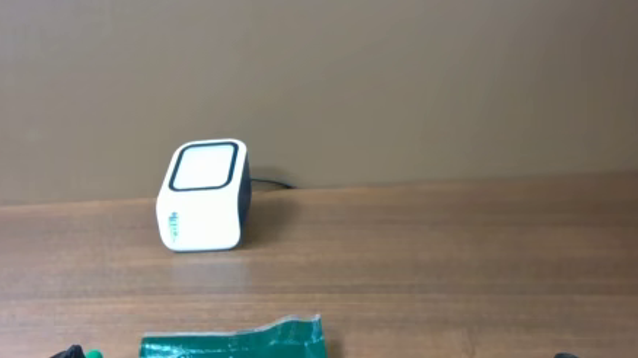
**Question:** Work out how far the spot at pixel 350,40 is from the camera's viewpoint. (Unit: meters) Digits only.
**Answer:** 0.567

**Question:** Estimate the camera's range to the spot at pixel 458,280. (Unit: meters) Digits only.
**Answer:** 0.423

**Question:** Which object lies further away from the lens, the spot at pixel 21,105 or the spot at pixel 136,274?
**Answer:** spot at pixel 21,105

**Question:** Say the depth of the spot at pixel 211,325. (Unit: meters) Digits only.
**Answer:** 0.396

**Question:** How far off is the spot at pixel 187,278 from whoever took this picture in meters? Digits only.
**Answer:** 0.467

